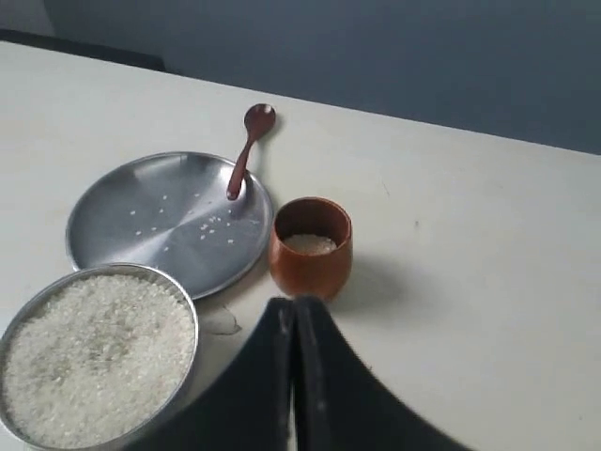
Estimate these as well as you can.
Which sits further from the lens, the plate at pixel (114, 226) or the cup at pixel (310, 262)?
The plate.
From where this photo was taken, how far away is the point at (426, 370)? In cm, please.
About 38.0 centimetres.
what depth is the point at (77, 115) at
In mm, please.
About 611 millimetres.
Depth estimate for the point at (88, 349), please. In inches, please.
About 13.1 inches.
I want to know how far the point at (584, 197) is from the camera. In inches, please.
About 20.4 inches.
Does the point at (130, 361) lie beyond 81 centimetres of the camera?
No.
